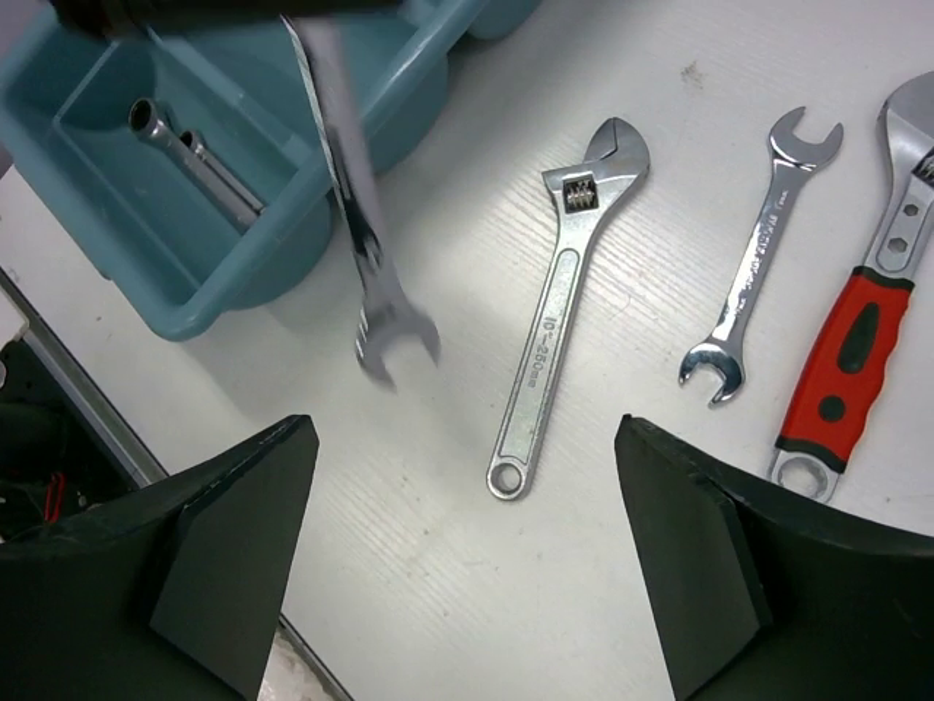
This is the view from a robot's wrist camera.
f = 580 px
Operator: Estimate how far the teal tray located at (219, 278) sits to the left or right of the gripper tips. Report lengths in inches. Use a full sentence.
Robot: Measured sideways from the fingers, the position of the teal tray located at (219, 278) is 5.4 in to the left.
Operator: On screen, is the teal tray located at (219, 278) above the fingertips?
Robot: Yes.
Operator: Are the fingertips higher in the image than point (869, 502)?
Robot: Yes.
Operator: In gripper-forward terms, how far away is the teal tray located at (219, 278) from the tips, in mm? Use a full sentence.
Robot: Only counting the approach direction, the teal tray located at (219, 278) is forward of the fingertip plane by 159 mm.
